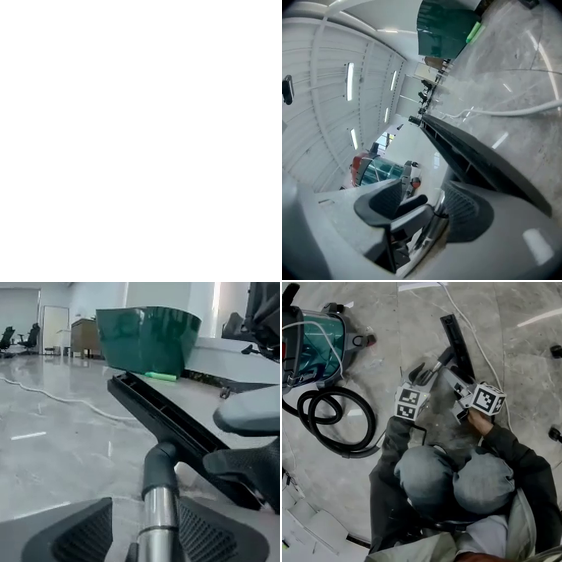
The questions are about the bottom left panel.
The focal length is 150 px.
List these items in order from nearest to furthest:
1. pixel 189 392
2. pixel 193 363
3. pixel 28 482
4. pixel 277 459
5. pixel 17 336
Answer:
pixel 277 459 → pixel 28 482 → pixel 189 392 → pixel 193 363 → pixel 17 336

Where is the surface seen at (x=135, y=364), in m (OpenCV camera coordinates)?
(-0.036, -0.488, 1.268)

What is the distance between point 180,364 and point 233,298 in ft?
3.005

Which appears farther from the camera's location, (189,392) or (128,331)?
(128,331)

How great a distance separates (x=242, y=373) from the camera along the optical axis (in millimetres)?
1094

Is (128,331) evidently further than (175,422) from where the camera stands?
Yes

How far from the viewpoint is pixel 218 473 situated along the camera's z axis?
136 millimetres

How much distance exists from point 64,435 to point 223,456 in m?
0.254

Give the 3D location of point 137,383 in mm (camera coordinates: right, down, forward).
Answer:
(-4, -55, 215)

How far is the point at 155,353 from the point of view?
115.1 cm

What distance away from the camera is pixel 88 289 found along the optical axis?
3.272m

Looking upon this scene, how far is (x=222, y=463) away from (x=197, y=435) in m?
0.053

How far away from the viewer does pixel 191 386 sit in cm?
102.0

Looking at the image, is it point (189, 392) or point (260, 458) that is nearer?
point (260, 458)

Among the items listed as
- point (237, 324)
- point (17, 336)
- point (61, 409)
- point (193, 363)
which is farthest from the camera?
point (17, 336)

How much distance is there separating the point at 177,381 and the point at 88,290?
4.156 m

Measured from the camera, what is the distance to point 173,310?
0.929 metres

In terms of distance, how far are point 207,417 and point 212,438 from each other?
297 mm

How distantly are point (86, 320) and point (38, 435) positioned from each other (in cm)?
302.8

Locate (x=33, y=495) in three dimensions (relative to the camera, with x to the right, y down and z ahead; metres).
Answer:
(-0.120, 0.082, 0.142)

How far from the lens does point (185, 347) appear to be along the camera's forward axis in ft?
3.965

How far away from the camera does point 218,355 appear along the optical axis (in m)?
1.218

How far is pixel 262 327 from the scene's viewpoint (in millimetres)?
476
